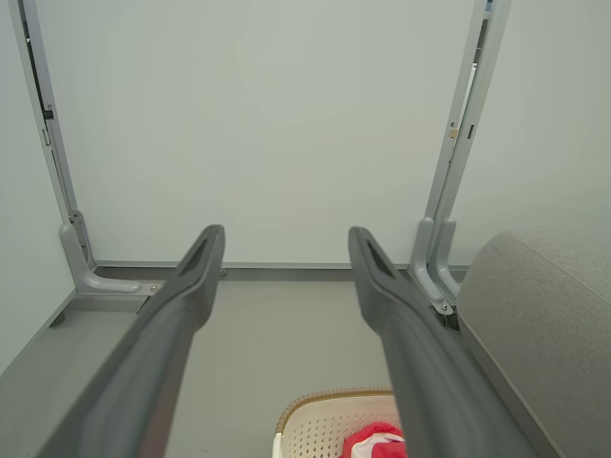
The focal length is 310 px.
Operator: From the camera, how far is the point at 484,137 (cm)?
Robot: 82.1
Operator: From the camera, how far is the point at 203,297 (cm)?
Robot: 8.4
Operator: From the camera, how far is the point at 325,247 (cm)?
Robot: 90.7
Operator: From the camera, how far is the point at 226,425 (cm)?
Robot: 56.8
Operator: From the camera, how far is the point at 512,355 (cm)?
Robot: 57.1
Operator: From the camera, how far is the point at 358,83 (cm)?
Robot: 72.3
